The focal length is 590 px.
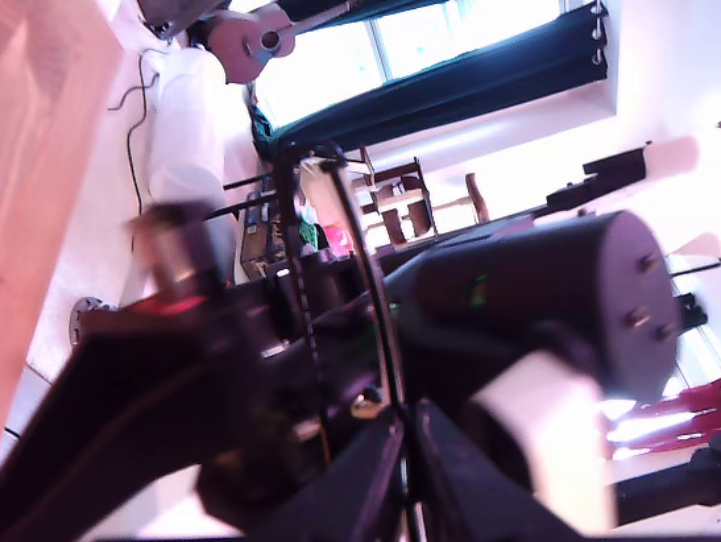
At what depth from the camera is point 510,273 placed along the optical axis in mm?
191

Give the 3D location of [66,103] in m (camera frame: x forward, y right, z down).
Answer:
(0.428, -0.202, -0.115)

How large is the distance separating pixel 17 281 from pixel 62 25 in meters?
0.221

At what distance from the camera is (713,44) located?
8.796ft

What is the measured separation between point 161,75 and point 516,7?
7.179 feet

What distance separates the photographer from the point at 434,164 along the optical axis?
13.042 ft

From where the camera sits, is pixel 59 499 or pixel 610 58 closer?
pixel 59 499

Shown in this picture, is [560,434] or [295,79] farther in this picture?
[295,79]

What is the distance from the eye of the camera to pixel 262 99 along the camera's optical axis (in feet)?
13.094

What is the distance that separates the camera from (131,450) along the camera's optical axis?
13.3cm

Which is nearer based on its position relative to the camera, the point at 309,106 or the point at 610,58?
the point at 610,58

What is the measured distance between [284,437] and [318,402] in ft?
0.045

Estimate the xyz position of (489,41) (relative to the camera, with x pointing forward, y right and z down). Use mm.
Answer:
(3705, 799, -1415)

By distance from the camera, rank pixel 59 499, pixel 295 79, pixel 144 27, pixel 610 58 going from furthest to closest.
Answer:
pixel 295 79 > pixel 610 58 > pixel 144 27 > pixel 59 499

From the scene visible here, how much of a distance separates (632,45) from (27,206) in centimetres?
356.5

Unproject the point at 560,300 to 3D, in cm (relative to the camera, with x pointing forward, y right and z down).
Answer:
(17.5, 6.0, 0.9)

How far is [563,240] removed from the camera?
7.22 inches

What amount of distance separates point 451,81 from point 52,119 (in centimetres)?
360.0

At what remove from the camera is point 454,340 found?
188 millimetres

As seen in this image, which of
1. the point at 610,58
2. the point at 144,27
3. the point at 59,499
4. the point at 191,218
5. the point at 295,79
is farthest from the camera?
the point at 295,79

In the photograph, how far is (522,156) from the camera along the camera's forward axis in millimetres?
3835

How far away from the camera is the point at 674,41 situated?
2.965 metres

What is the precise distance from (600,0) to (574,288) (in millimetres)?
3845
